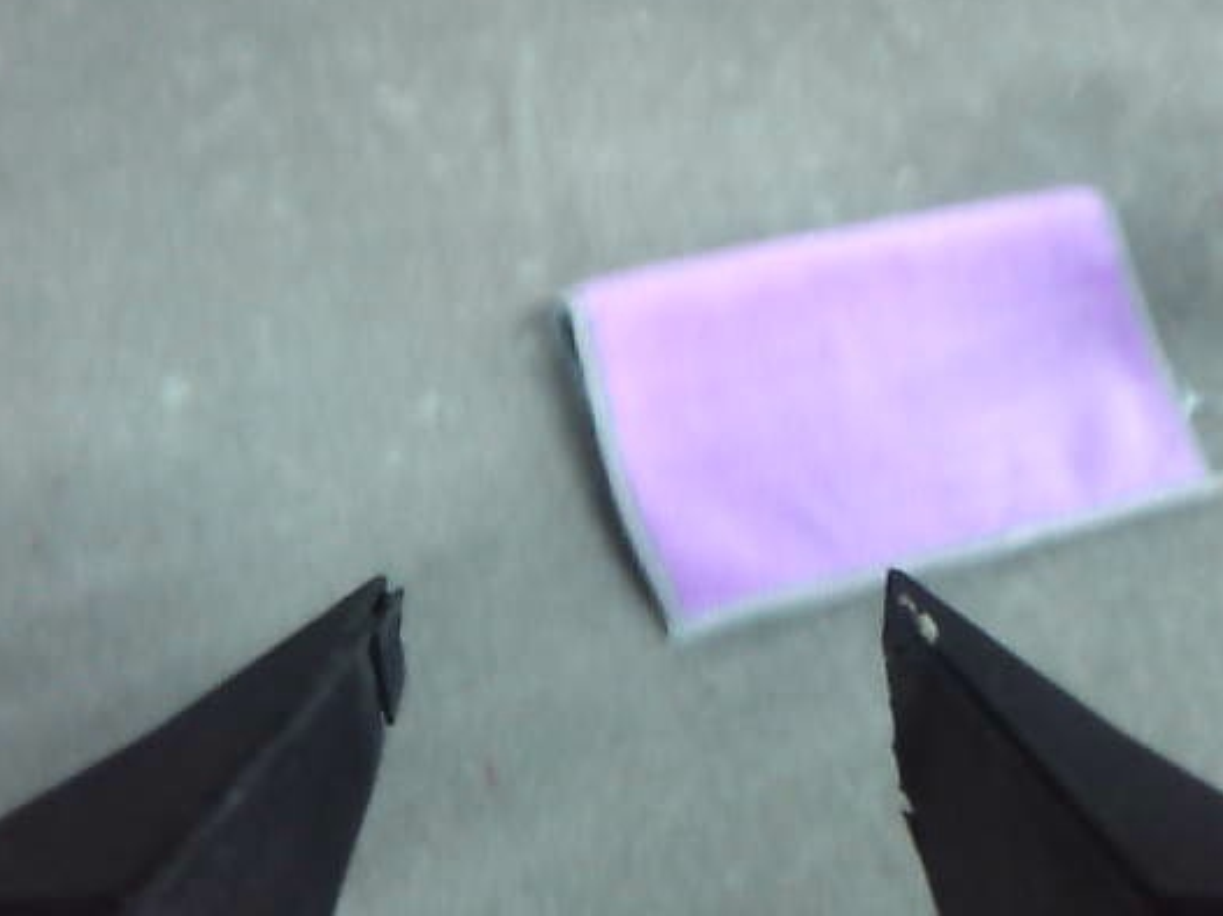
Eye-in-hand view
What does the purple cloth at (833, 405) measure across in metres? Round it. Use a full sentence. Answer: In reality, the purple cloth at (833, 405) is 0.13 meters wide.
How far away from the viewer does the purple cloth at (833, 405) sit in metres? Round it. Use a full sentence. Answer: The purple cloth at (833, 405) appears at a camera distance of 0.37 meters.
